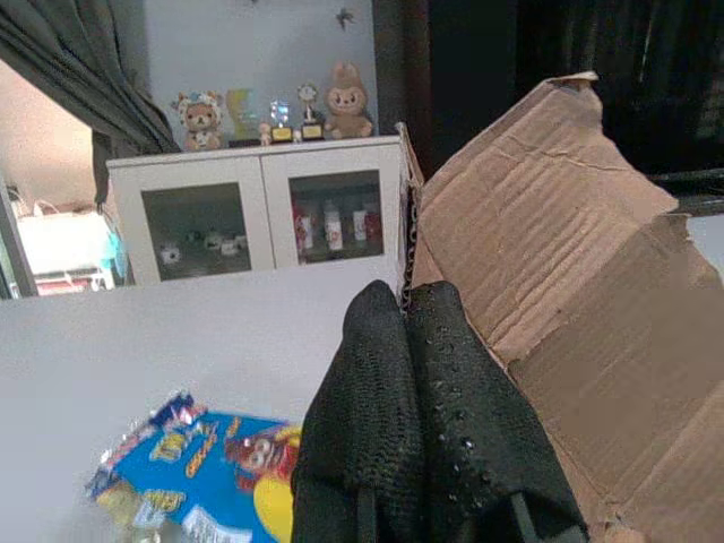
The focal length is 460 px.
Is the point at <65, 79> nearer to the camera than the point at <663, 471>, or the other way round?
=> point at <663, 471>
Find the distance between the point at <660, 445> and the camera. Report lengths in m. A rough figure will do.
=> 0.16
the point at <143, 255> or the point at <348, 341> nearer to camera
=> point at <348, 341>
